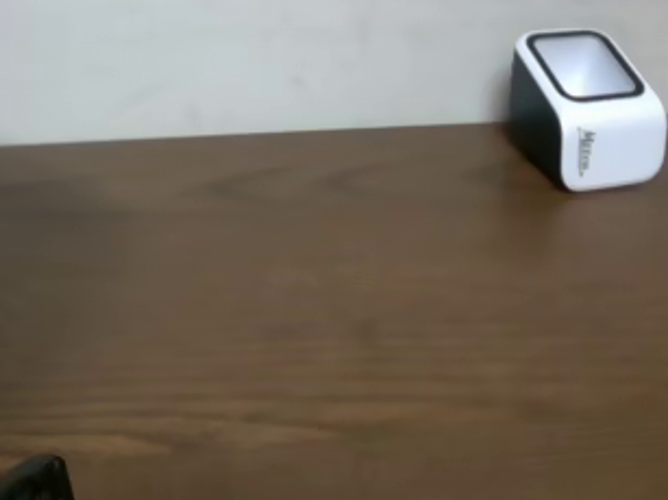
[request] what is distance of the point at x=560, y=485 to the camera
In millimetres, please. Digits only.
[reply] 294
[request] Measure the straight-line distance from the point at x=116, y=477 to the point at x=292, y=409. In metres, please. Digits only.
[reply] 0.081
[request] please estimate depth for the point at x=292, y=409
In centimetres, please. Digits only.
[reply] 33.7
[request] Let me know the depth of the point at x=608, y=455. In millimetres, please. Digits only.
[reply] 306
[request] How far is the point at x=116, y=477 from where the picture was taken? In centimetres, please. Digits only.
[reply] 30.7
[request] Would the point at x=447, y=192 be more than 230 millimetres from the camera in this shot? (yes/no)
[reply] Yes
